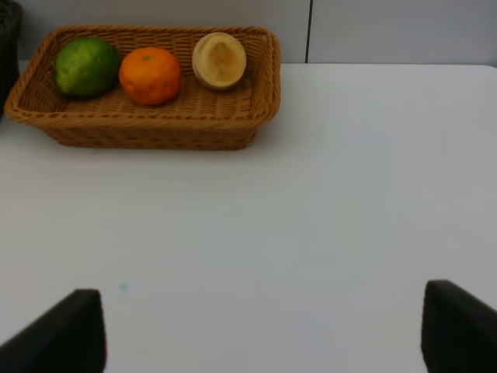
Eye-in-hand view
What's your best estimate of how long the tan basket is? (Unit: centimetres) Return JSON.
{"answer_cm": 31.6}
